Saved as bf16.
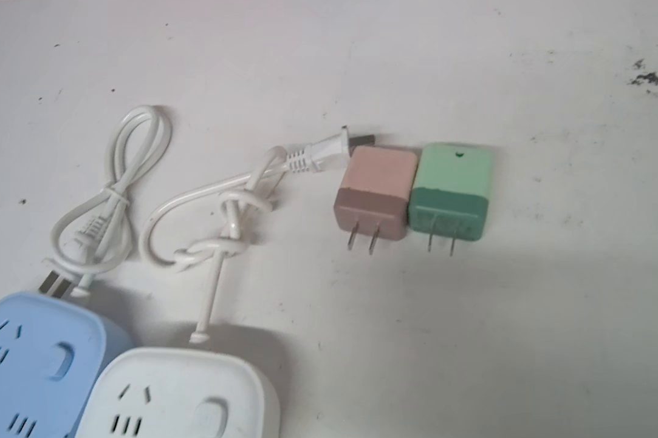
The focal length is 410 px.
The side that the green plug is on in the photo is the right.
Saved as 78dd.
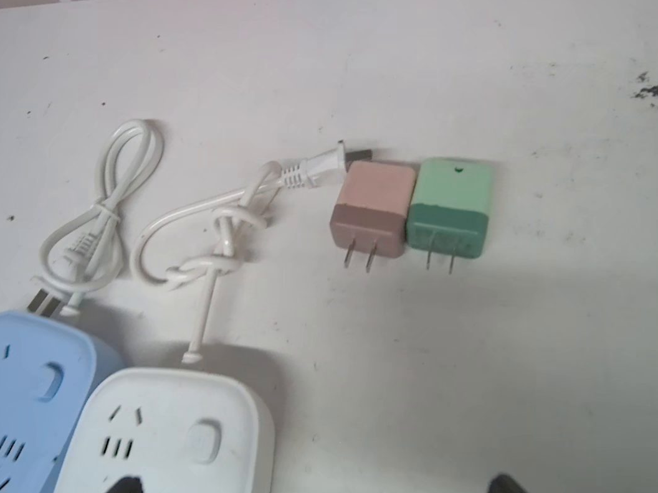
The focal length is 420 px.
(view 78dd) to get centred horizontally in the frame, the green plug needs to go left.
